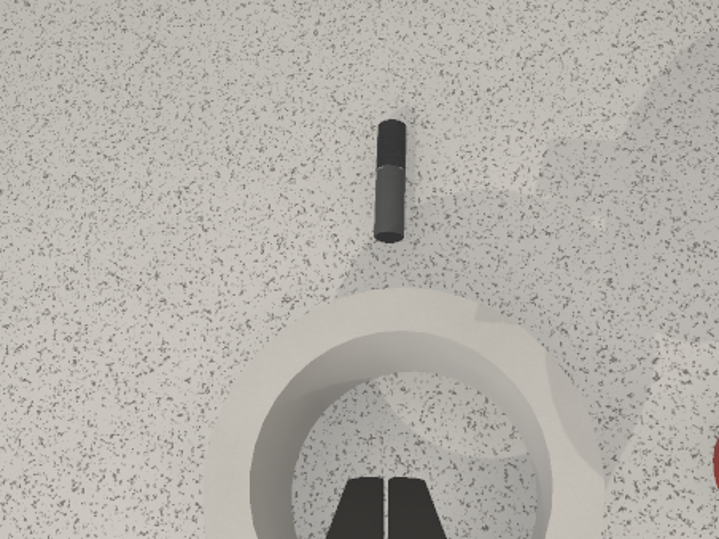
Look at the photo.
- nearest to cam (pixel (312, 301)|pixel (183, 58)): Pixel (312, 301).
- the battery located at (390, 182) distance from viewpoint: 25.9 cm.
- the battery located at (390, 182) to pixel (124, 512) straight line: 13.9 cm.
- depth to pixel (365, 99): 28.5 cm.
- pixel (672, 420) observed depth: 22.9 cm.
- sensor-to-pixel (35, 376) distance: 26.4 cm.
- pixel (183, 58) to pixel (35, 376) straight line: 13.5 cm.
